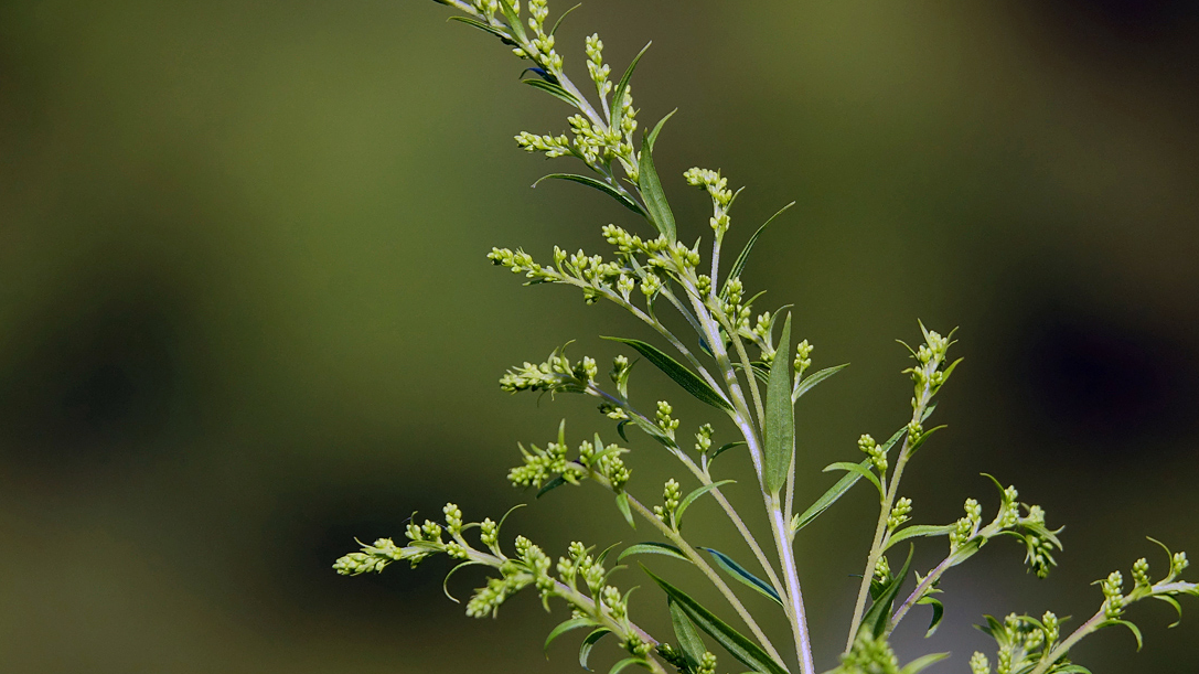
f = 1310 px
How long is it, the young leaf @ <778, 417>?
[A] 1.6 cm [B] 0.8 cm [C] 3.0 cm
[C] 3.0 cm
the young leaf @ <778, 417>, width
0.5 cm
